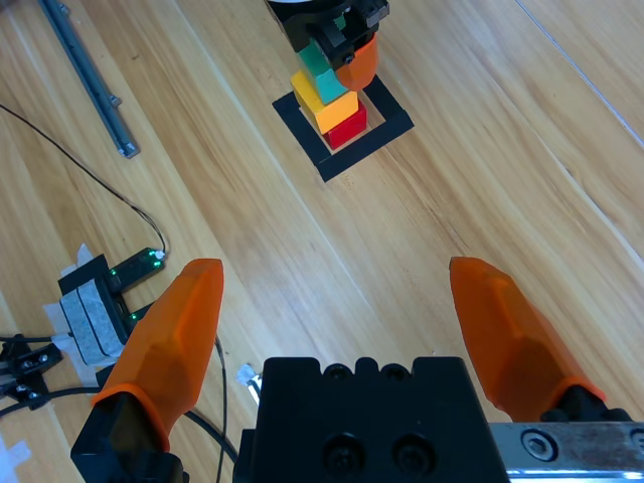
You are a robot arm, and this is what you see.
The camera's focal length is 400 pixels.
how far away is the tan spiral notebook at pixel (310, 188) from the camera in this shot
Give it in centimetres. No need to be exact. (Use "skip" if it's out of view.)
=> skip
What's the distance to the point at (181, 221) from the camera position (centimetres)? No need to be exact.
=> ~39 centimeters
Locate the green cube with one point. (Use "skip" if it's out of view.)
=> (322, 76)
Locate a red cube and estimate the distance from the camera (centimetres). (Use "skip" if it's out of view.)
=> (349, 129), 36 centimeters
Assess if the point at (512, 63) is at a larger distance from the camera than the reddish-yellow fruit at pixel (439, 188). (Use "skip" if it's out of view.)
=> skip
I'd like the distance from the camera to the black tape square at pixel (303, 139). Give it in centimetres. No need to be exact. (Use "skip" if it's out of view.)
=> ~39 centimeters
